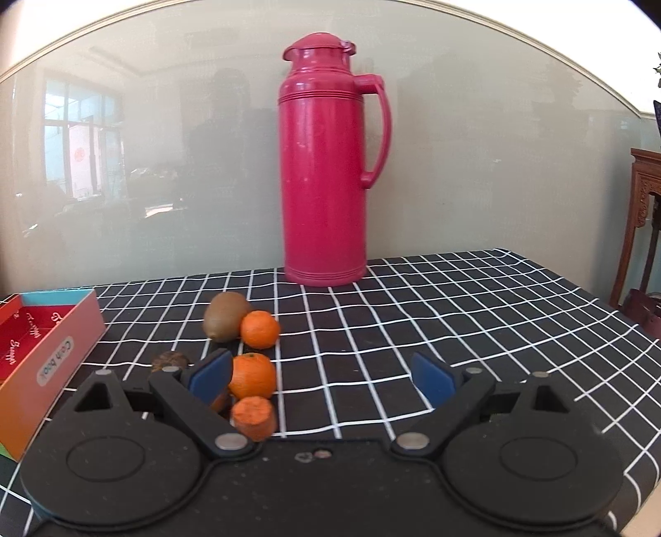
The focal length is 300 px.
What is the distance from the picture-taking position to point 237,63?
1.369 feet

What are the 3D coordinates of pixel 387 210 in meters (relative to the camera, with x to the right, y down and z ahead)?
(0.117, -0.129, 0.553)

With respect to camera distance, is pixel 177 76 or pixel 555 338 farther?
pixel 177 76

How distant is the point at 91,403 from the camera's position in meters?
0.065

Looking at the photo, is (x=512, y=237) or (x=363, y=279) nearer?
(x=363, y=279)

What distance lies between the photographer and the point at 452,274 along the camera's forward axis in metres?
0.475

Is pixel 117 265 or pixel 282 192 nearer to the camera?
pixel 282 192

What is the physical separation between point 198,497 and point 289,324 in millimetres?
312

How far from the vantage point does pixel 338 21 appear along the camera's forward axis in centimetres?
41.0

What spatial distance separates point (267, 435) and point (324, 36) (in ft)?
1.591

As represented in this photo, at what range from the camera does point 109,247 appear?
0.488 m

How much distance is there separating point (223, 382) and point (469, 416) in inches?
3.69

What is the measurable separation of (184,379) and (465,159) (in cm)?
62.1

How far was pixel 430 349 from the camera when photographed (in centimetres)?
29.4

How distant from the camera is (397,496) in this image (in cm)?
4.2

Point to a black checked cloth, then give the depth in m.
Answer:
(455,322), 0.338 m

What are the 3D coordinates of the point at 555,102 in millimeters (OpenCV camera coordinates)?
(589, -453, 512)

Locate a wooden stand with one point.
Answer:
[633,215]

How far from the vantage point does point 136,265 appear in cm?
51.0
